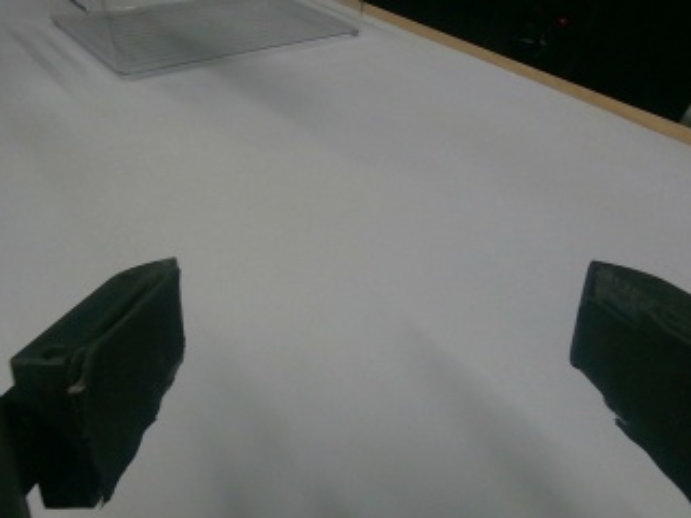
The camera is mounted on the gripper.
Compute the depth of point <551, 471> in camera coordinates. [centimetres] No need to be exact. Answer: roughly 16 cm
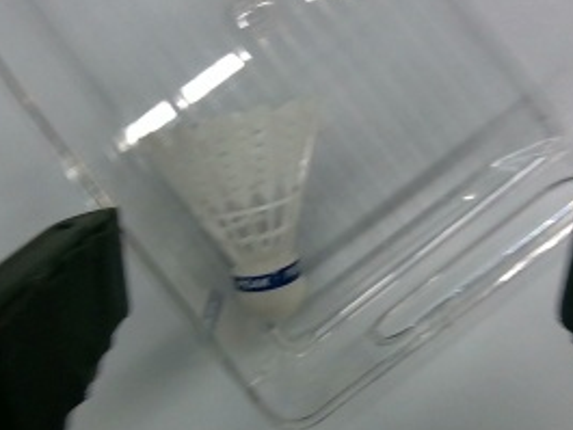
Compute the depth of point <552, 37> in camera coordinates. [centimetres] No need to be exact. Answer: roughly 20 cm
